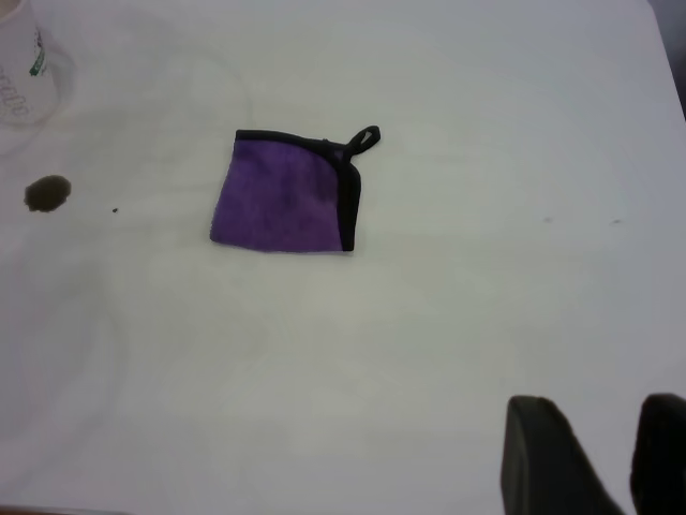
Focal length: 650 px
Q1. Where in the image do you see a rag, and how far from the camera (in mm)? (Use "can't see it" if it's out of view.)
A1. [284, 200], 552 mm

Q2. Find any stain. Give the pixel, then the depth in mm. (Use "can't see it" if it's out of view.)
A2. [46, 193], 568 mm

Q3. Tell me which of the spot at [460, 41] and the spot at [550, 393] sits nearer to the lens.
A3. spot at [550, 393]

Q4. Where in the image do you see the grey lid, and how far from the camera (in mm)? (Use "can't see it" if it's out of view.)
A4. can't see it

